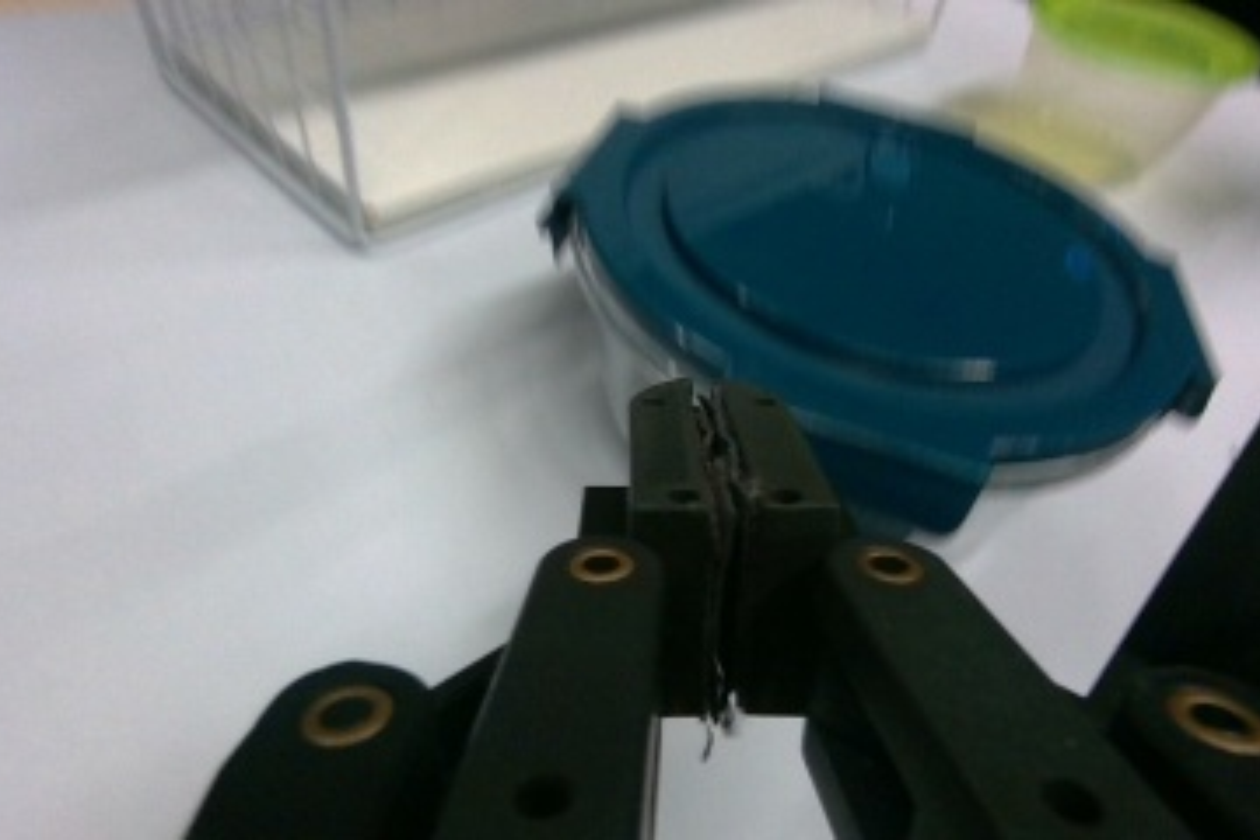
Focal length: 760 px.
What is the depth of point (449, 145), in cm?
29.2
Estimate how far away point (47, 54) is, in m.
0.331
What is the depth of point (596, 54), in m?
0.369
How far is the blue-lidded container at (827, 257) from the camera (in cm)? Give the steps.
Actual span ≈ 13.9 cm
Edge pixels: (560, 182), (1151, 421)
Span in pixels = √((1151 - 560)² + (421 - 182)²) = 637 px
Distance = focal length × actual span / span in pixels = 760 × 13.9 / 637 = 16.6 cm
